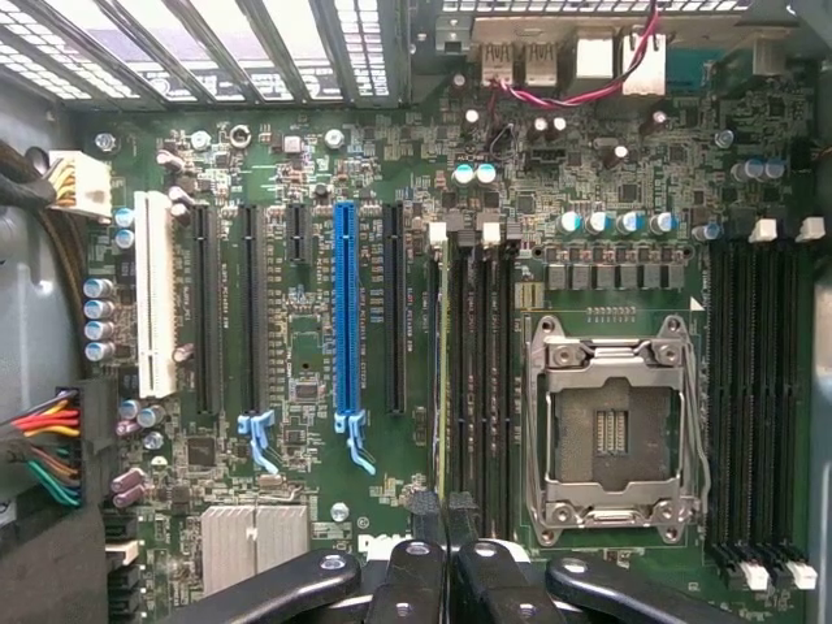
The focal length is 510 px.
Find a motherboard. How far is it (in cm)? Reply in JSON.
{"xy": [472, 291], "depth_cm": 22.5}
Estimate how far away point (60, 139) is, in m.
0.22
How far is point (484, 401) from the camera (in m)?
0.23
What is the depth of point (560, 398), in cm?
22.6
